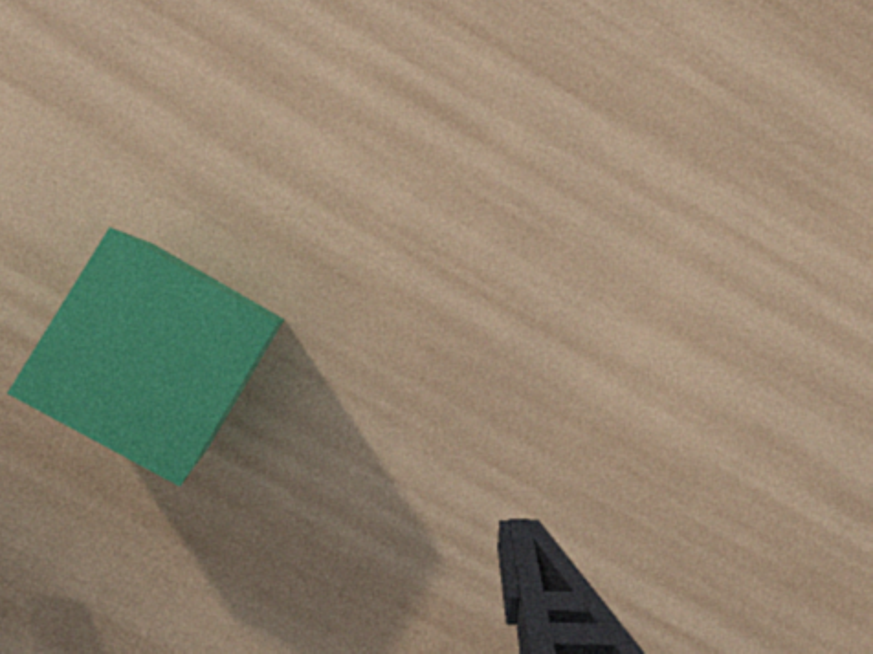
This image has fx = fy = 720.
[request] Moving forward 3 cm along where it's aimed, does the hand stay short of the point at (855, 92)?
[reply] Yes.
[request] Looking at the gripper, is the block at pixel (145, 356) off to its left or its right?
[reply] Pretty sure it's left.
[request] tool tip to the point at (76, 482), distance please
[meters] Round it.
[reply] Something like 0.04 m.
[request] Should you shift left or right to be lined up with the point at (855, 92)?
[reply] Right, I think.
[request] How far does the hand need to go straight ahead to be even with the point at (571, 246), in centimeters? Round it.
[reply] That'd be 5 cm.
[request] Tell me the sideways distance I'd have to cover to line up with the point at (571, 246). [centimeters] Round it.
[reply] Roughly 6 cm to the right.
